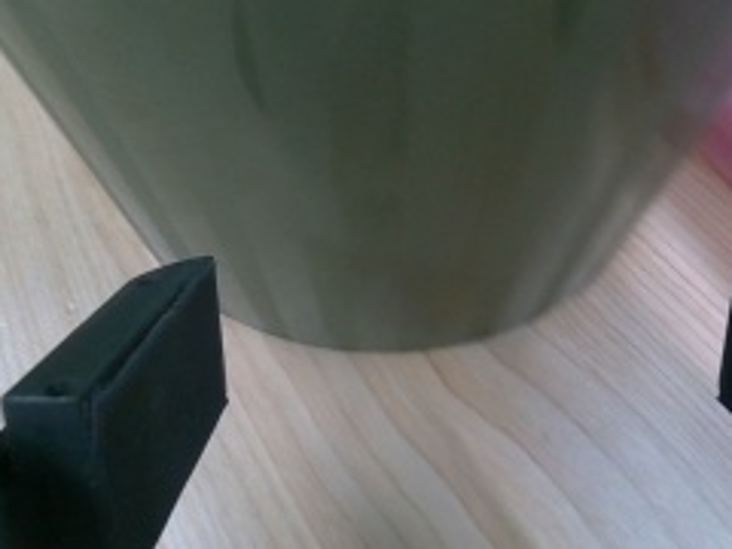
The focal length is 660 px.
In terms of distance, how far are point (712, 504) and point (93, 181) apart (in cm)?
17.9

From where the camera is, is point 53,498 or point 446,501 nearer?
point 53,498

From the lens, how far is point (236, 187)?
111 mm

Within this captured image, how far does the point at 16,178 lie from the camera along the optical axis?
7.69 inches

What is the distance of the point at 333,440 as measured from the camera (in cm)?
15.2

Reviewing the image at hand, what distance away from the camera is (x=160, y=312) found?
7.9 cm

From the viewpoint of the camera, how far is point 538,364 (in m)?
0.160

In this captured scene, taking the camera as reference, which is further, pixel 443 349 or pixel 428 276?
pixel 443 349

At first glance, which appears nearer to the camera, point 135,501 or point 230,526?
point 135,501

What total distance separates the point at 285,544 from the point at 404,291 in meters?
0.058

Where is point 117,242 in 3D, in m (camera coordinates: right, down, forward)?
(-0.066, -0.009, 0.182)

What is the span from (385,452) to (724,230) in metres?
0.114

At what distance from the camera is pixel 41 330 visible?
0.554ft

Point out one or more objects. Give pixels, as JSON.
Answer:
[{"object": "bucket", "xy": [382, 93]}]

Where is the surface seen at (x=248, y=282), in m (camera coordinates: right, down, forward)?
(-0.025, 0.001, 0.143)

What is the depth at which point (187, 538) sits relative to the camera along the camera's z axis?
142 millimetres

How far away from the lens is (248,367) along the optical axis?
162 mm

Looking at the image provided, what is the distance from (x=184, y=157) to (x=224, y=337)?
6.9 cm
